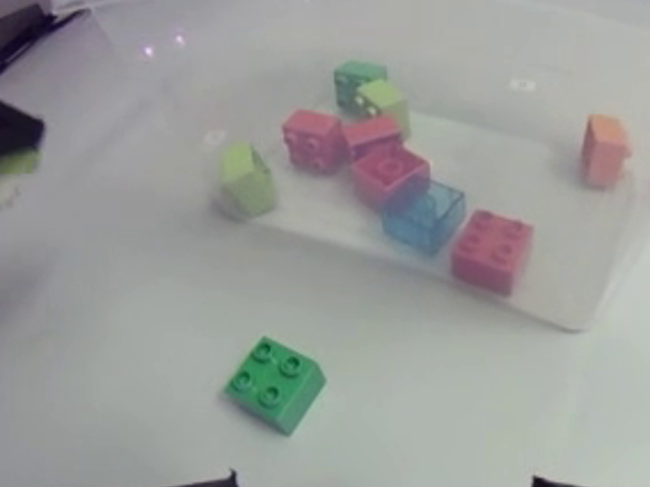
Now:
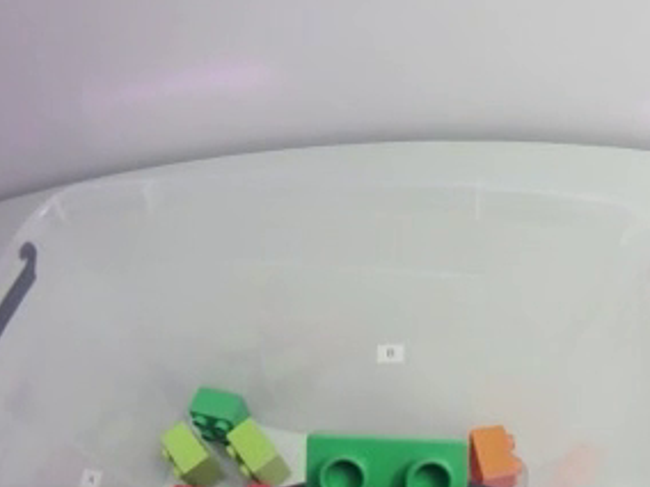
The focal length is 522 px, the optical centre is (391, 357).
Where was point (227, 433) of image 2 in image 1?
[362, 86]
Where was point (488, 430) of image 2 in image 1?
[605, 119]
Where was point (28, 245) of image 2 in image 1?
out of view
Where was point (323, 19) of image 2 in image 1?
out of view
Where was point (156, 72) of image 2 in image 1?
out of view
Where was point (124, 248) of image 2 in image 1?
out of view
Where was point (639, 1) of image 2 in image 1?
out of view
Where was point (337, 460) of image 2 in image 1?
moved
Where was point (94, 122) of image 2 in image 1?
out of view
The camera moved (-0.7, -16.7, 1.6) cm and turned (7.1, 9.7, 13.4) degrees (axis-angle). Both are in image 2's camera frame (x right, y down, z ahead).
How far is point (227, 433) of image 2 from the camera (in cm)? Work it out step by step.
Same point in image 1: (362, 86)
Lens distortion: too large to triangulate
Depth ≈ 29.5 cm
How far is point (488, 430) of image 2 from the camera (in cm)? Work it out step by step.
Same point in image 1: (605, 119)
Lens distortion: too large to triangulate
Depth ≈ 28.1 cm
